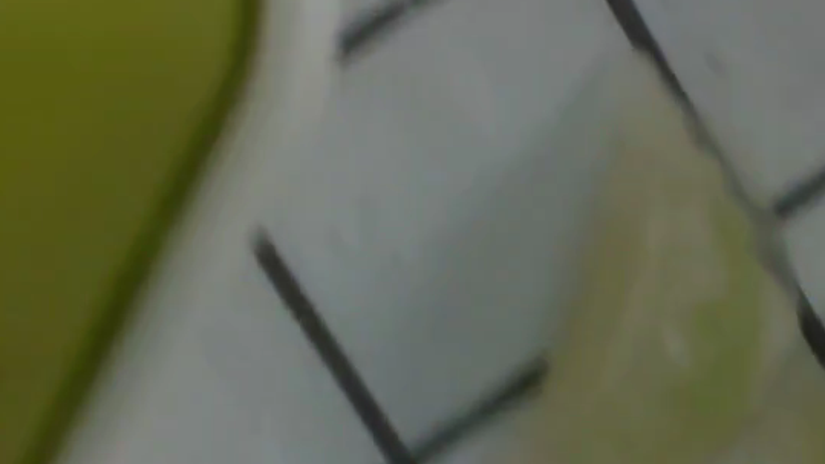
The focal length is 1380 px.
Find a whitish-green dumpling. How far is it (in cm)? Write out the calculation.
Location: (674, 326)
Endpoints: (575, 279), (782, 336)
Apparent size = sqrt((782 - 575)**2 + (336 - 279)**2) = 215 px
Real size ~ 2.5 cm
Depth = focal length * real size / apparent size = 1380 * 2.5 / 215 = 16.0 cm
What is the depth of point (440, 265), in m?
0.156
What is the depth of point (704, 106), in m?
0.157
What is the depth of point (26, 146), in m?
0.154
